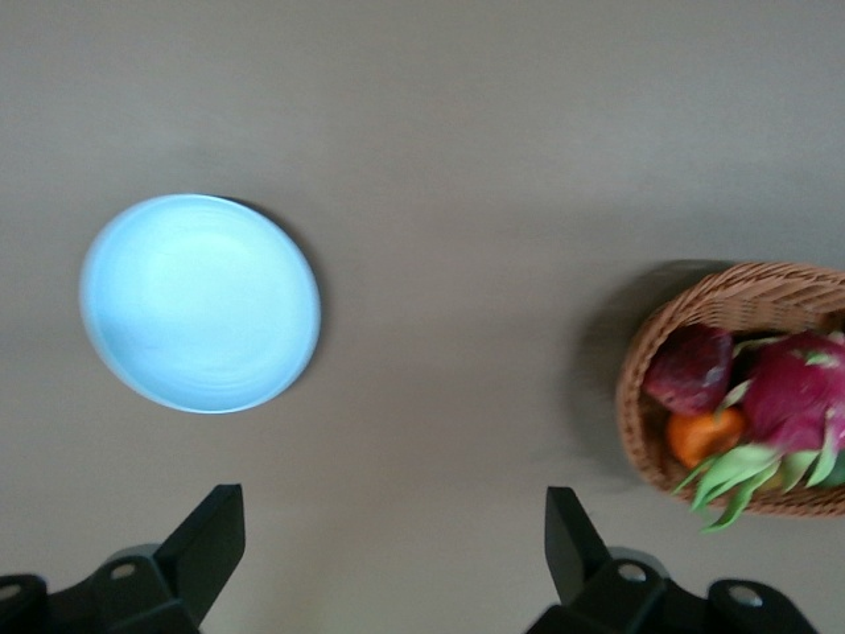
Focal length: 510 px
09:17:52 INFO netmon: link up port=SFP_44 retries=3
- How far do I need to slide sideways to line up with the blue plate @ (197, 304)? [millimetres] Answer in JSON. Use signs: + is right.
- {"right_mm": -199}
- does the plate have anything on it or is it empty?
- The plate is empty.
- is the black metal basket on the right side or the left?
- It's on the right, but it's brown wicker, not black metal.
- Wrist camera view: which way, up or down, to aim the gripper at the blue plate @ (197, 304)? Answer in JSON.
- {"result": "up"}
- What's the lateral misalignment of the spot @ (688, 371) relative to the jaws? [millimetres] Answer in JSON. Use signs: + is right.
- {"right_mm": 238}
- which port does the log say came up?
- SFP_44
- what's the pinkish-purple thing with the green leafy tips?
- It looks like a dragon fruit.
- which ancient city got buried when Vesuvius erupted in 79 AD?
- Pompeii (Herculaneum too)
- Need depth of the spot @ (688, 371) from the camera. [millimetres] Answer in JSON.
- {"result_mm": 443}
